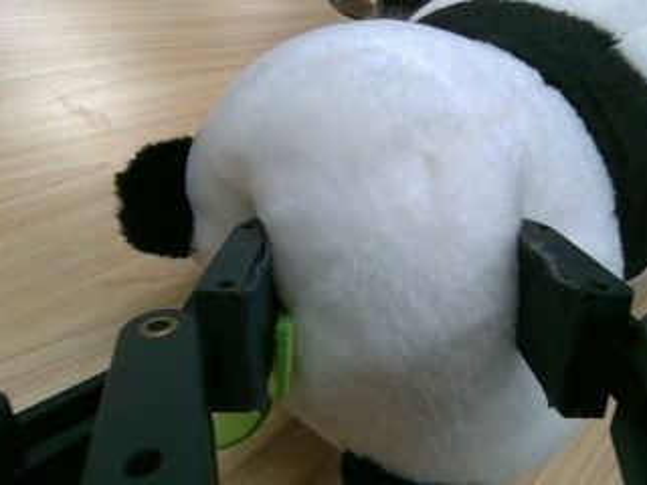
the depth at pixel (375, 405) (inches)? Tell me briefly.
Pixel (375, 405) appears at a camera distance of 3.2 inches.
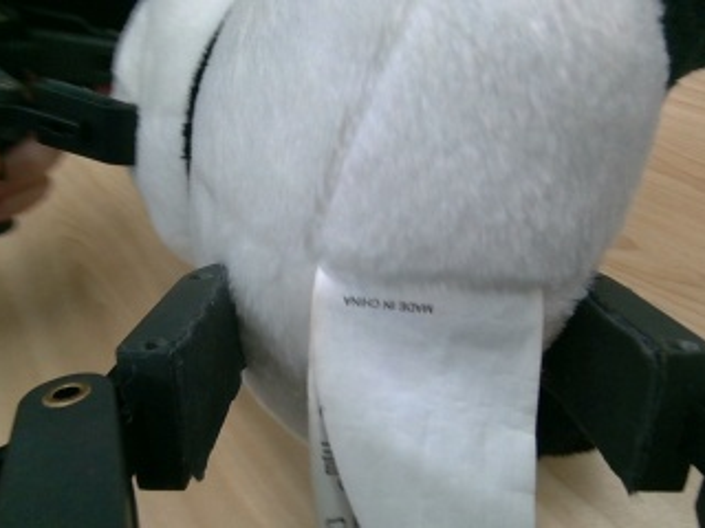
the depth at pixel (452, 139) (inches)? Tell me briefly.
Pixel (452, 139) appears at a camera distance of 2.5 inches.
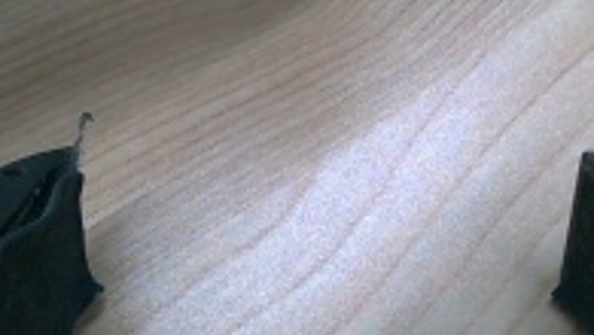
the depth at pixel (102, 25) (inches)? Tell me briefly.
Pixel (102, 25) appears at a camera distance of 5.0 inches.
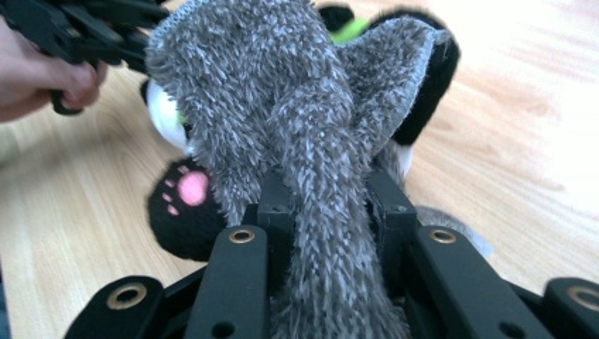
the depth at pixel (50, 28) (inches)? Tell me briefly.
Pixel (50, 28) appears at a camera distance of 7.5 inches.
